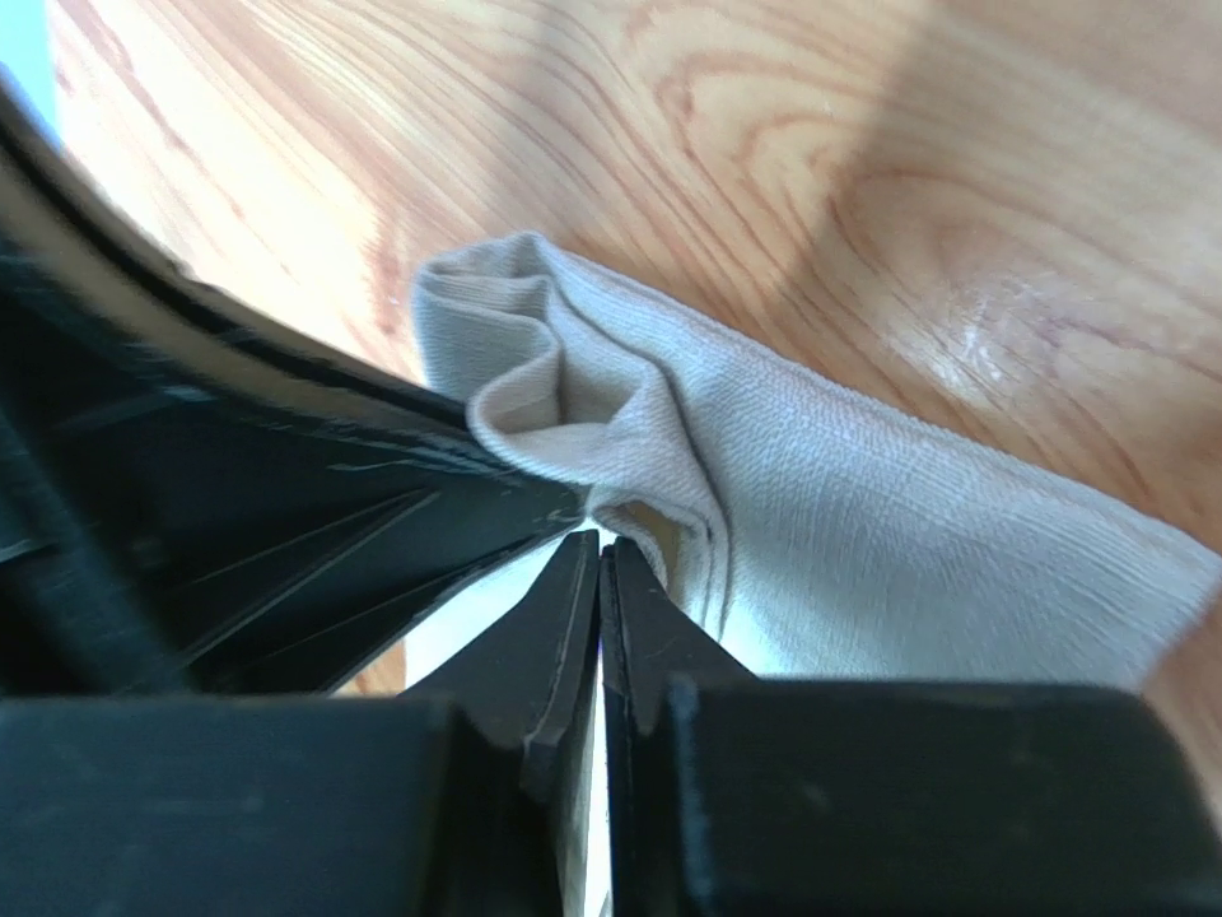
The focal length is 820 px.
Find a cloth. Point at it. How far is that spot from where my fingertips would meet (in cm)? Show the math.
Where the fingertips would meet: pixel (595, 550), depth ~ 14.9 cm
Cloth: pixel (867, 549), depth ~ 12.9 cm
Forward = object depth - fingertip depth = 12.9 - 14.9 = -2.0 cm
Right of the fingertips ~ 4.3 cm
Down from the fingertips ~ -0.2 cm
Straight-line distance = sqrt(forward**2 + right**2 + down**2) = sqrt((-2.0)**2 + 4.3**2 + (-0.2)**2) = 4.7 cm
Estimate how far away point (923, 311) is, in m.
0.119
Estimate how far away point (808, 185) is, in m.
0.127
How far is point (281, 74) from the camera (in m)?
0.242
